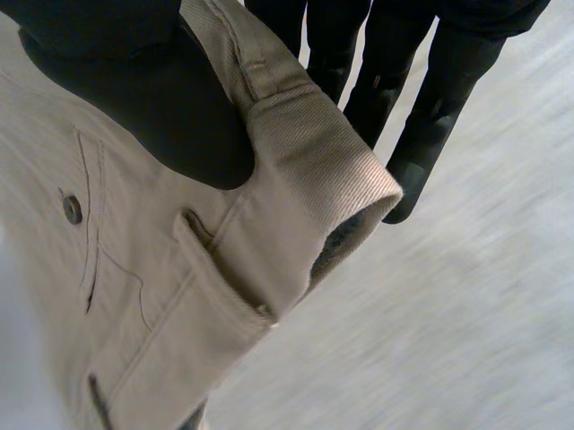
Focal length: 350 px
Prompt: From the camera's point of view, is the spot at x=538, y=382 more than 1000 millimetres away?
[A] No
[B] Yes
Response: A

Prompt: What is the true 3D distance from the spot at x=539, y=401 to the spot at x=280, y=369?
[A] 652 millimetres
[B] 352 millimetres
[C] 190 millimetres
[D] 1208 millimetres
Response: B

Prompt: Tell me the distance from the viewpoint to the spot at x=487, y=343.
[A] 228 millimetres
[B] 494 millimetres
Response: B

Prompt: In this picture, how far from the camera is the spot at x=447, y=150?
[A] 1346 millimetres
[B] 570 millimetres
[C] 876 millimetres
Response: B

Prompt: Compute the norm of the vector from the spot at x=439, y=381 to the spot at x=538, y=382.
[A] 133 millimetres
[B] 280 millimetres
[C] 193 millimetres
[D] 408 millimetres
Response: A

